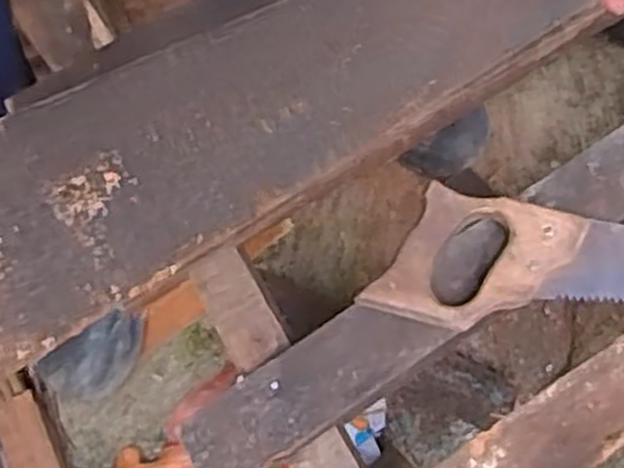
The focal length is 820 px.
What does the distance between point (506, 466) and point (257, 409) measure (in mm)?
168

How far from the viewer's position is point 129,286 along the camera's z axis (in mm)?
238

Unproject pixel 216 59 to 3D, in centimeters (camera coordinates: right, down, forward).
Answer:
(-3.0, -5.8, 26.7)

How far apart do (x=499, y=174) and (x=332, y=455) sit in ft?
1.539

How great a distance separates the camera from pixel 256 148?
268 mm

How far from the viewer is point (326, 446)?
1.889ft

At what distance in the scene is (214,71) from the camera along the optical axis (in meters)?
0.266

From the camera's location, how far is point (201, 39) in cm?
26.6

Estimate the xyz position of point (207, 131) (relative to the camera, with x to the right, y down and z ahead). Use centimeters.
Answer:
(-3.2, -3.3, 26.0)

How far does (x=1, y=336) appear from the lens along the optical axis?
0.719 feet

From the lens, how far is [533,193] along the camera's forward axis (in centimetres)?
58.5

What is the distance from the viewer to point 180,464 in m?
0.897

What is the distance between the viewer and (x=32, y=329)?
0.223 m

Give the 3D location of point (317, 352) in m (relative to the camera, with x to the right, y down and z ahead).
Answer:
(0.006, 0.080, 0.577)
